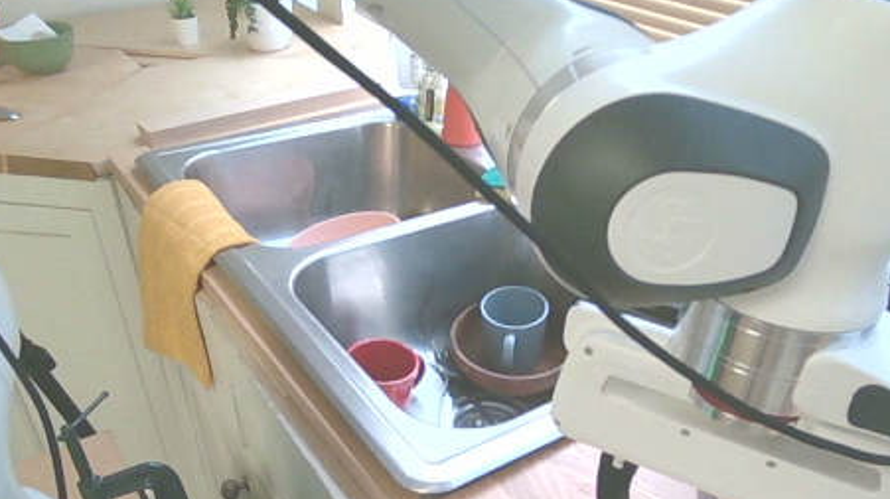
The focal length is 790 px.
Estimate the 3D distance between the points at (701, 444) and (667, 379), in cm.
4.0
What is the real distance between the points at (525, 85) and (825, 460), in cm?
22.9
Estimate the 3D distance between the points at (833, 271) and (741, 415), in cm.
8.7
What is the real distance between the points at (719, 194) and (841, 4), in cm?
7.8
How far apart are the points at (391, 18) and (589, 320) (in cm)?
18.4
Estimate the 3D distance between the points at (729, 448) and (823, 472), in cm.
4.5
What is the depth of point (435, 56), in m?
0.370
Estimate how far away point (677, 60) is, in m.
0.289
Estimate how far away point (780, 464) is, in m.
0.393
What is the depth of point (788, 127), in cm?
28.3
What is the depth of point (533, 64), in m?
0.347
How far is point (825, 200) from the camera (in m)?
0.300
